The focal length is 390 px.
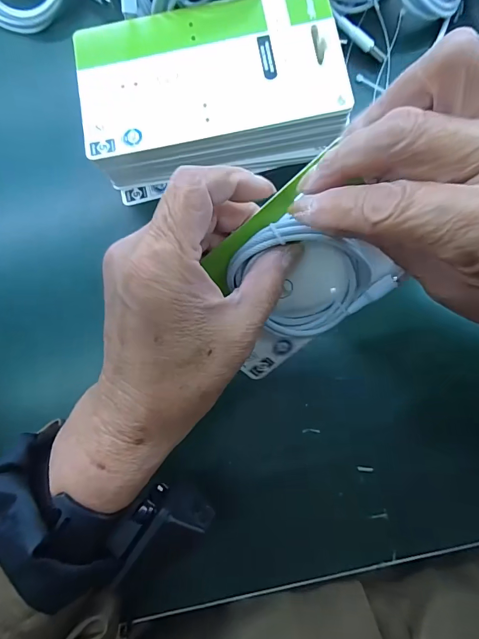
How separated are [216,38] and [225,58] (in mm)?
20

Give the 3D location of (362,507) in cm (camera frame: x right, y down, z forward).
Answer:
(8.2, 12.6, 27.6)

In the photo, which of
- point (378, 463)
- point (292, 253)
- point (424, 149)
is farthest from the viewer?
point (378, 463)

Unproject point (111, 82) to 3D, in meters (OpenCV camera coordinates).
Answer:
(-0.088, -0.162, 0.253)

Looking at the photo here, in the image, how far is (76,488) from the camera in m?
0.19

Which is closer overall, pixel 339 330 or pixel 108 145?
pixel 108 145

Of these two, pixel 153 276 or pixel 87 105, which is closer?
pixel 153 276

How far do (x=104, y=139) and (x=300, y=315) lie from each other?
6.88 inches

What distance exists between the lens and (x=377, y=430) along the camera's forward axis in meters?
0.28

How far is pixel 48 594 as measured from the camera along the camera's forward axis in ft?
0.62

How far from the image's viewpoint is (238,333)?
0.619 feet

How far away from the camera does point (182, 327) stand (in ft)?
0.56

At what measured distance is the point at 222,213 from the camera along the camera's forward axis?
19.9 centimetres

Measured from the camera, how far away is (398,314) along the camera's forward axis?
0.932 feet

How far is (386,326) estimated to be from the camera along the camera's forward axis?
28.5 centimetres

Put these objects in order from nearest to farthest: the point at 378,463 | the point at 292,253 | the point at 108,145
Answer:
the point at 292,253, the point at 108,145, the point at 378,463

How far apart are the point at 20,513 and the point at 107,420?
5.7 cm

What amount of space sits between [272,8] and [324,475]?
12.72 inches

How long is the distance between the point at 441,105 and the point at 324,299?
0.12 meters

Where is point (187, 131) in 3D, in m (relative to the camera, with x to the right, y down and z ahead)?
(-0.035, -0.126, 0.251)

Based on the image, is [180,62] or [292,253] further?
[180,62]

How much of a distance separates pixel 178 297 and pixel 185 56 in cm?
19.3

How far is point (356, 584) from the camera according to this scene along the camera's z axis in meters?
0.27
